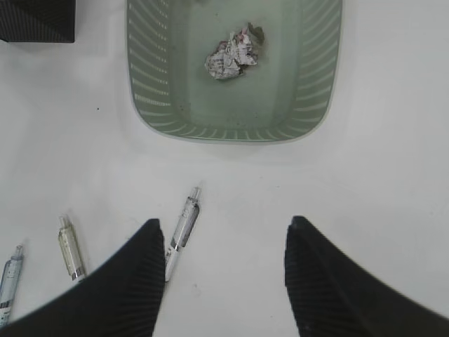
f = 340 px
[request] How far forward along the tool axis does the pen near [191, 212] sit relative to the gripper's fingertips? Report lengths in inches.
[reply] 7.2 in
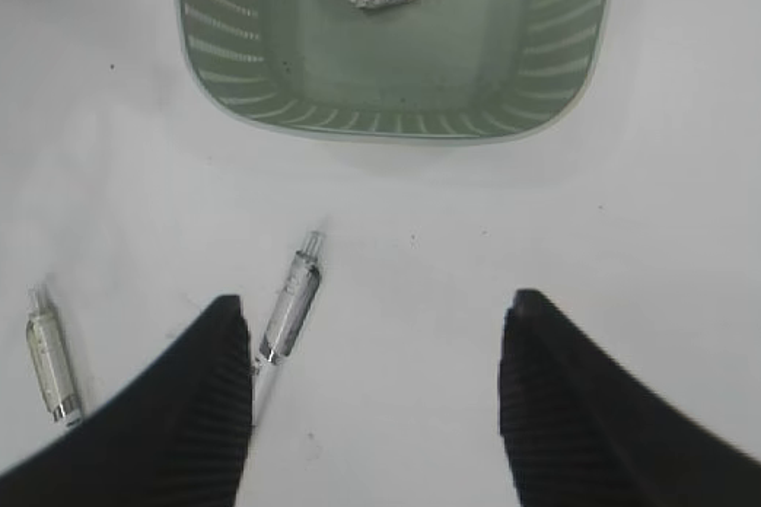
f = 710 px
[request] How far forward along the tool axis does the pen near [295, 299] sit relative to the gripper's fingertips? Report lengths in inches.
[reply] 7.1 in
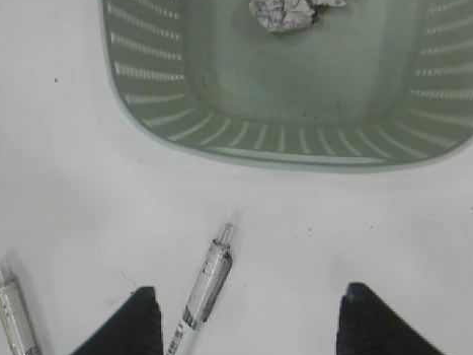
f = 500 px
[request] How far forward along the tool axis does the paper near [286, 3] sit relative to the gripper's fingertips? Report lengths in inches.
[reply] 6.4 in
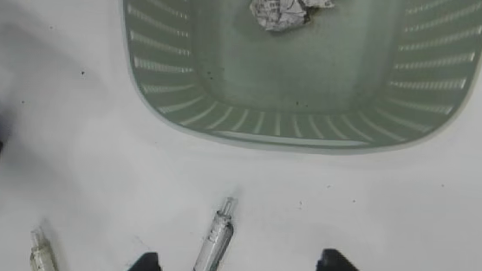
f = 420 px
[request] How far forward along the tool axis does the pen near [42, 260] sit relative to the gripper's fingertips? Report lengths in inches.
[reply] 5.7 in
